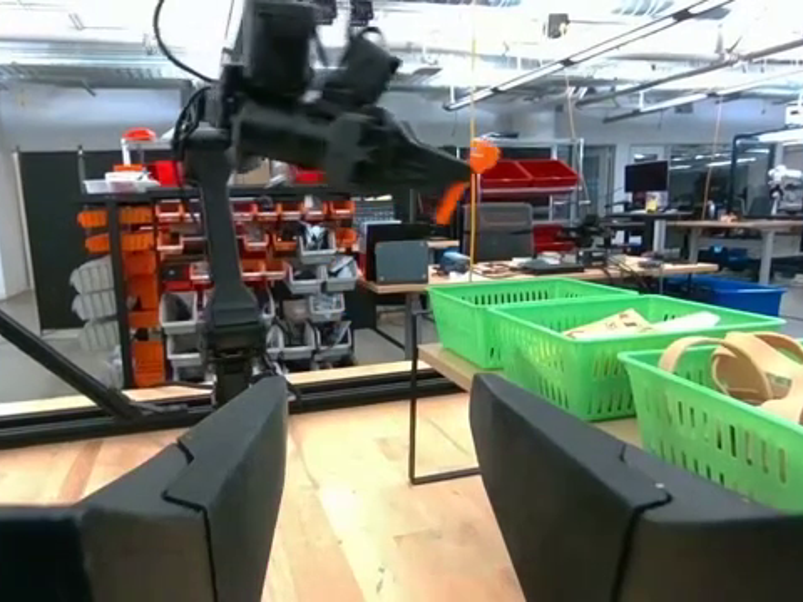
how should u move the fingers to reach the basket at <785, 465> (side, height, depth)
Right by 158 mm, down by 70 mm, forward by 68 mm.
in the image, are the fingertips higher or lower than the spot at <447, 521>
Higher.
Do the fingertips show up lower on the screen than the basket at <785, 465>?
No.
